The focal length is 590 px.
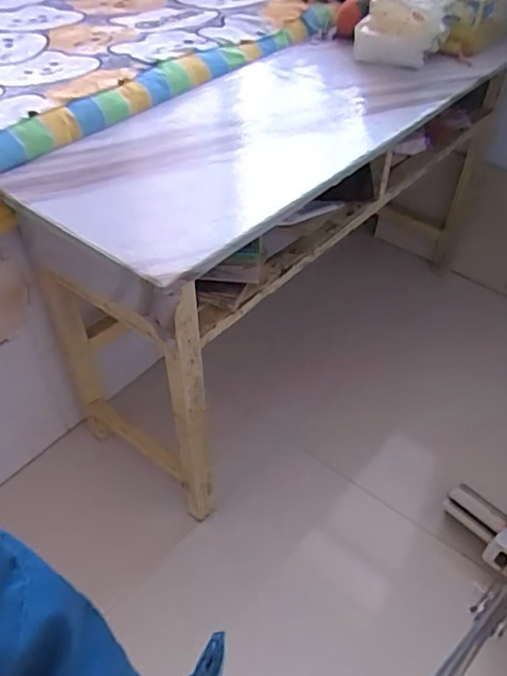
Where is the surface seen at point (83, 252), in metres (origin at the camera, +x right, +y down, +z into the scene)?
(-0.233, -0.116, 0.811)

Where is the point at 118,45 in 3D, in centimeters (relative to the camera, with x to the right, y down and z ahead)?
(-28.2, -61.0, 125.4)

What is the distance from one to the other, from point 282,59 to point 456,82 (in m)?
0.368

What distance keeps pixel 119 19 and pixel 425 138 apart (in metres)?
0.735

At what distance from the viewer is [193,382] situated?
91.1 centimetres

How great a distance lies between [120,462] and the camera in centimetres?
131.2

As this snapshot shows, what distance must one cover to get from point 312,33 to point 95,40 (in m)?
0.490

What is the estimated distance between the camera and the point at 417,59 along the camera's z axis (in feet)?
4.210

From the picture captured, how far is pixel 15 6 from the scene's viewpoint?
1.423m

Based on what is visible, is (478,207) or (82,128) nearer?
(82,128)

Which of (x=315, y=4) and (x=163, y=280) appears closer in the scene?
(x=163, y=280)

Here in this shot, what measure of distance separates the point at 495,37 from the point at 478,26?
5.6cm

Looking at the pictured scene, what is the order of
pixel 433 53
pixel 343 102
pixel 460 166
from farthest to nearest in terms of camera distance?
1. pixel 460 166
2. pixel 433 53
3. pixel 343 102

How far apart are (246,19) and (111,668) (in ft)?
4.555

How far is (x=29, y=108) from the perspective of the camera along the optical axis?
0.972m

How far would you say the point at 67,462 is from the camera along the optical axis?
4.283 feet

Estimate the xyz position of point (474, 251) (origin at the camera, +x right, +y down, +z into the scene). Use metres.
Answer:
(0.638, -0.249, 1.713)

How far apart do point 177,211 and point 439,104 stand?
61.0 cm

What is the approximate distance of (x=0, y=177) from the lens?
89.1 centimetres

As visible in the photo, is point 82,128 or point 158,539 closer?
point 82,128

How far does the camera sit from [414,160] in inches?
51.77

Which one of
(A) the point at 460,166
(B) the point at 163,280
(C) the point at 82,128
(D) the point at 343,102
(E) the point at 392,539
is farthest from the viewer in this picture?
(E) the point at 392,539

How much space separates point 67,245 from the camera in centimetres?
83.7
